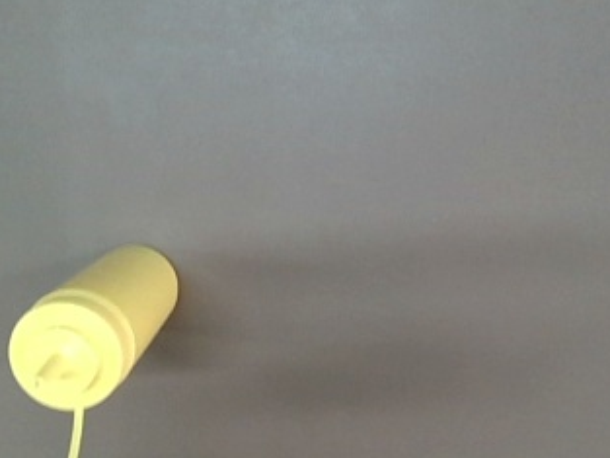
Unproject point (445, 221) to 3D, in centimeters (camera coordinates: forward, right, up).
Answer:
(55.1, 10.2, 0.5)

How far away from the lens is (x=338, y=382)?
0.57 m

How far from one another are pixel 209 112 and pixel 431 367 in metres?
0.25

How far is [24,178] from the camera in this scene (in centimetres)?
55.4

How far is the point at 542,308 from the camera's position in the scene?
560 millimetres

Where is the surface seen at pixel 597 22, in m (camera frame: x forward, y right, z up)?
(0.528, 0.202, 0.141)

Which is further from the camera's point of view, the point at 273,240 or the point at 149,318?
the point at 273,240

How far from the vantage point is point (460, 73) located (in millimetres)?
535

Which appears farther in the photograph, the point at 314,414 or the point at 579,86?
the point at 314,414

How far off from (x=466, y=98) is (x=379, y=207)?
0.10m

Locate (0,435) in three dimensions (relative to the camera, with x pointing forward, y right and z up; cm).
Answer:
(58.6, -23.9, -16.3)

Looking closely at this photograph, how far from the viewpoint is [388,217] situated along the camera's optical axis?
21.71 inches

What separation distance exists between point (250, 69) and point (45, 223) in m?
0.19

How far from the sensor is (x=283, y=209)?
1.812 feet

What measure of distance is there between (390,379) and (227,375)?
0.13 metres

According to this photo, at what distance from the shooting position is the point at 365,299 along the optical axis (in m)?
0.56

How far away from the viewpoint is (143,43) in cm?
53.8

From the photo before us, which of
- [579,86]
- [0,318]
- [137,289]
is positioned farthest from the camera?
[0,318]

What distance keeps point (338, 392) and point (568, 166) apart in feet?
0.78

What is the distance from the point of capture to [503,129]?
1.774ft

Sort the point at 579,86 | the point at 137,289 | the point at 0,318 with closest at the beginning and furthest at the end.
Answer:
1. the point at 137,289
2. the point at 579,86
3. the point at 0,318

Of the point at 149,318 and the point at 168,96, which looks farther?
the point at 168,96

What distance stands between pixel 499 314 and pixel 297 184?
180mm
